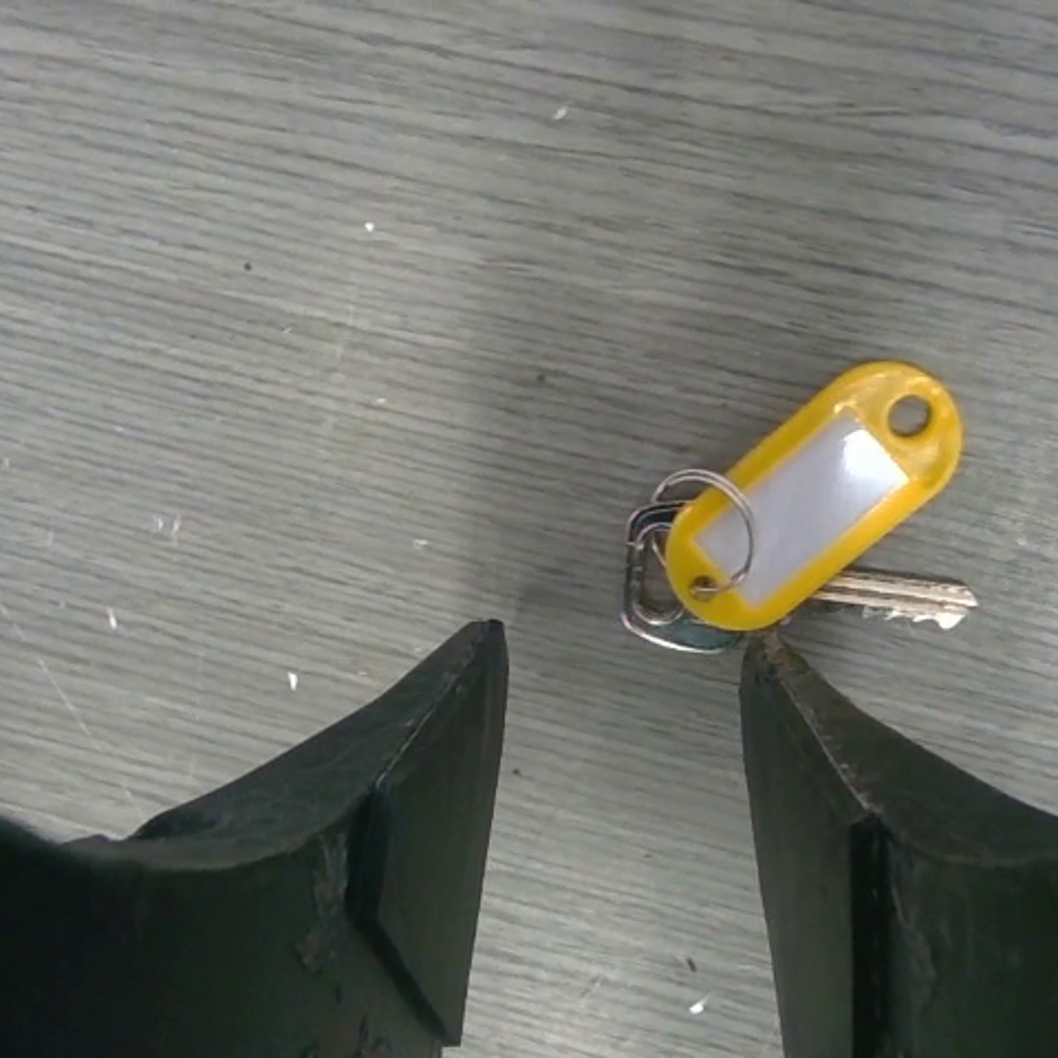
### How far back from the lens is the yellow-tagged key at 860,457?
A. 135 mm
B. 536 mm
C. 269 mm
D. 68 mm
A.

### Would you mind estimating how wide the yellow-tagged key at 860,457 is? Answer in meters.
0.022 m

